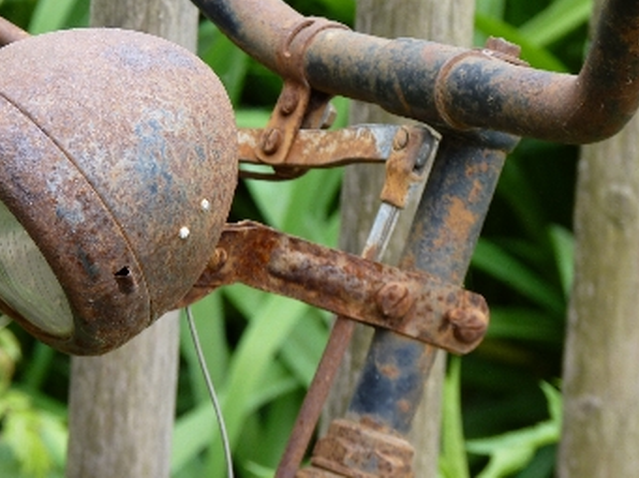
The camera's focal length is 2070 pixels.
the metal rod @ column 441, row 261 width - 0.020 m
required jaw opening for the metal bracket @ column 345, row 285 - 0.019 m
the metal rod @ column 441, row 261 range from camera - 0.695 m
